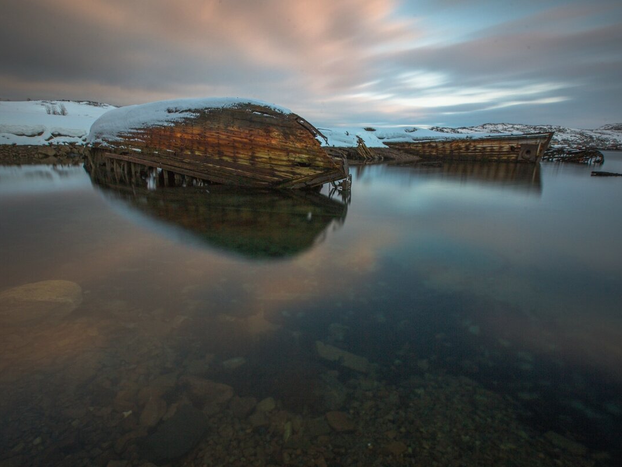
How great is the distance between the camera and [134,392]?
104 inches

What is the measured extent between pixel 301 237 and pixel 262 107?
26.3ft

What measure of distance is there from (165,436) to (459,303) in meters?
3.75

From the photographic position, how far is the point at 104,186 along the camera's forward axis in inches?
559

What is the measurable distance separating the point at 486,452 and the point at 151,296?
416 cm

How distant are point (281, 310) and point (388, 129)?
57164 millimetres

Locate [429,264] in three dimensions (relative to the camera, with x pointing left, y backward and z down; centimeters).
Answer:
(-223, -547, 58)

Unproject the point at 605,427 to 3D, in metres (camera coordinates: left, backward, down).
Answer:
(-2.36, -2.30, 1.55)

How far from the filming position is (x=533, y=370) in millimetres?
2897

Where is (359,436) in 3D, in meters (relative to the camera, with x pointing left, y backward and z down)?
(-0.37, -2.25, 1.55)

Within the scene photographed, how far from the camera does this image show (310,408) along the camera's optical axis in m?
2.50

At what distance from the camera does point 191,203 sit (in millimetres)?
10370

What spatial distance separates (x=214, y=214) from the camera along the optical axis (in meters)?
8.88

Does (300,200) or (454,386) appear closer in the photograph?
(454,386)

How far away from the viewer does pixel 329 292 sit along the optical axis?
4.45m

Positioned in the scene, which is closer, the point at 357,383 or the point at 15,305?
the point at 357,383

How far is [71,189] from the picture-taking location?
44.0 feet

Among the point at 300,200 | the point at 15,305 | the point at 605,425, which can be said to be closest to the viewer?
the point at 605,425

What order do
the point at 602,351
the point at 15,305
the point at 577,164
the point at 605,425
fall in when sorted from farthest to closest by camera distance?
the point at 577,164 → the point at 15,305 → the point at 602,351 → the point at 605,425

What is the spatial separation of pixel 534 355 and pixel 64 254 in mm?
7561

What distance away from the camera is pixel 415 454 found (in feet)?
6.91

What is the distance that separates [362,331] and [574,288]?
12.4ft
